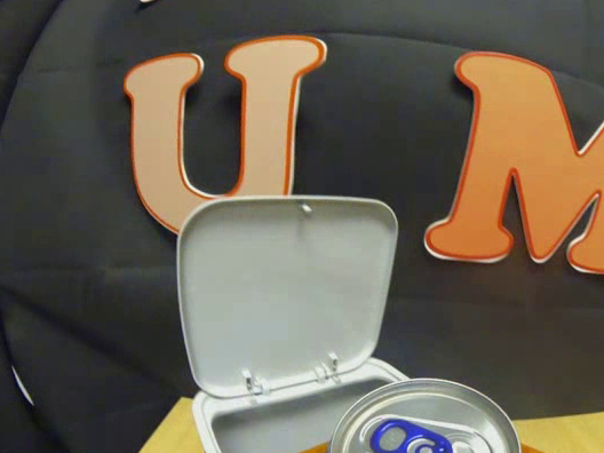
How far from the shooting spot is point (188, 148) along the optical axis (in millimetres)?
499

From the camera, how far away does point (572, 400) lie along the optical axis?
1.636 ft

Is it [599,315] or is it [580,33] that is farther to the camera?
[599,315]

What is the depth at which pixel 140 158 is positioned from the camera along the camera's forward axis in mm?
521

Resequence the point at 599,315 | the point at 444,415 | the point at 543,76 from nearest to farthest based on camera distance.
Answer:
1. the point at 444,415
2. the point at 543,76
3. the point at 599,315

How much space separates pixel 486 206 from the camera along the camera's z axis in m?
0.418

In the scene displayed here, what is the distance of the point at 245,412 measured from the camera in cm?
32.3

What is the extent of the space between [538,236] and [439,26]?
0.350 m

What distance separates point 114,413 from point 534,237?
35.14 inches

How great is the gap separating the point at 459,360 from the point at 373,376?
0.737 ft

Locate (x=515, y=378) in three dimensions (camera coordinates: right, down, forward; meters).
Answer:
(0.357, 0.293, 0.500)

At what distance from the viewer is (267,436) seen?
348 millimetres

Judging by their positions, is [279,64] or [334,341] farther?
[279,64]

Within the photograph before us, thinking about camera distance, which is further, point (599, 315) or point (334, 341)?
point (599, 315)

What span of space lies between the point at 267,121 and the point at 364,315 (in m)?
0.287

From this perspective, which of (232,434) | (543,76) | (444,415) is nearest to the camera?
(444,415)

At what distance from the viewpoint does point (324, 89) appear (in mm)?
431

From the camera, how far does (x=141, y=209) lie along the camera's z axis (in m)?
0.544

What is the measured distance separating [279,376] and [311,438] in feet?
0.402

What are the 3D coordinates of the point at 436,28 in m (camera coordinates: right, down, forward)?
(0.143, -0.303, 0.395)

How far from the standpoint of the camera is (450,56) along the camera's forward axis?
0.395 metres

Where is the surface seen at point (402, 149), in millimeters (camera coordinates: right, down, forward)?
(115, -109, 429)

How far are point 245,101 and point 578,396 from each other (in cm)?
82.1
